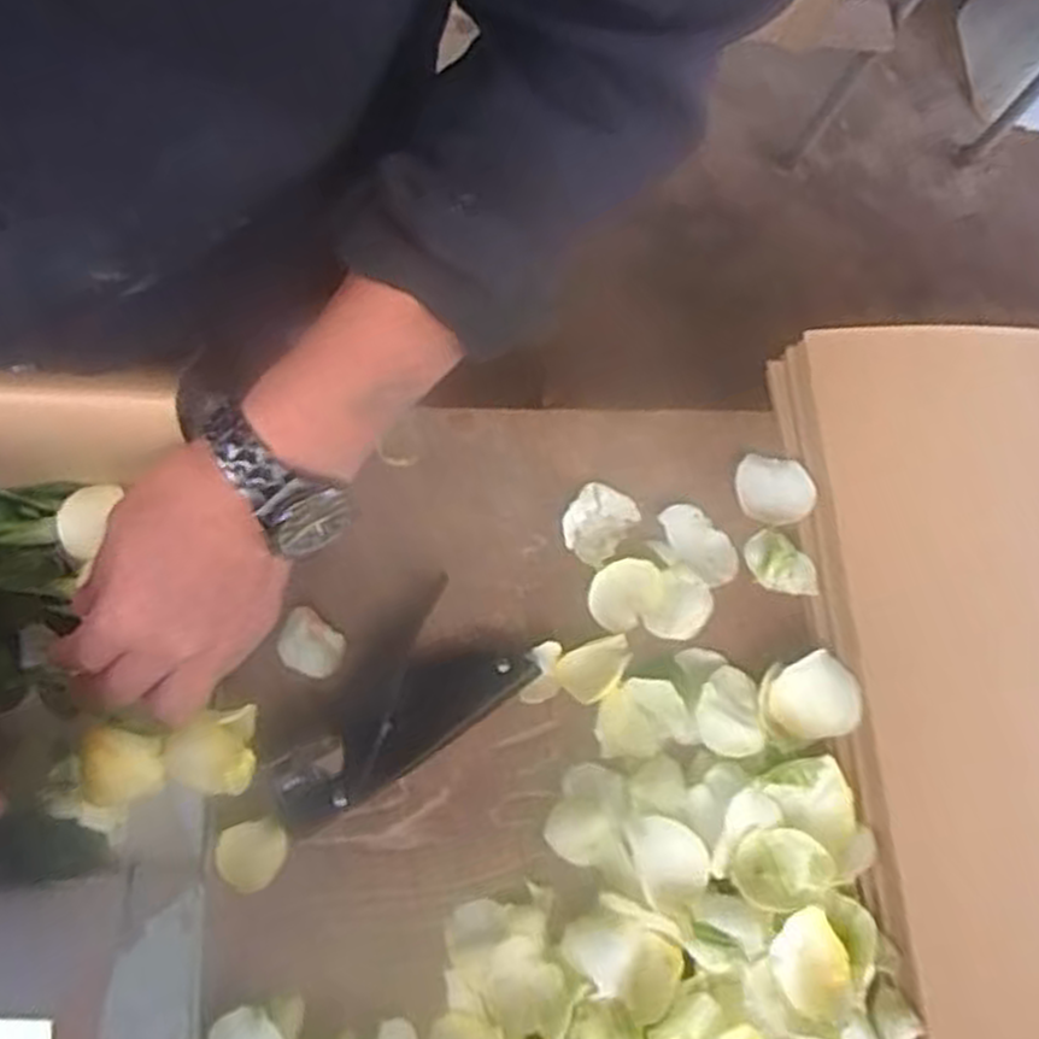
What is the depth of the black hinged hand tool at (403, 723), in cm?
51.1
